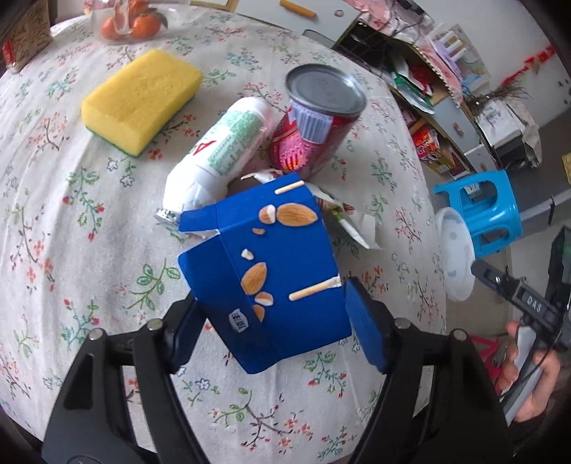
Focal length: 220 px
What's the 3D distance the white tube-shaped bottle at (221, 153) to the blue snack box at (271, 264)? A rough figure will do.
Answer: About 7 cm.
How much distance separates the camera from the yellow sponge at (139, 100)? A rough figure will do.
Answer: About 11 cm.
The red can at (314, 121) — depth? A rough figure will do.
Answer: About 11 cm.
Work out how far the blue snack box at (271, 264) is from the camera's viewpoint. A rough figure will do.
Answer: About 10 cm.
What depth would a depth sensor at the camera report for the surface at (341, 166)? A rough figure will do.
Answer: About 21 cm.
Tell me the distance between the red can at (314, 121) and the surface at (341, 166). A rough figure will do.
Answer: About 11 cm.
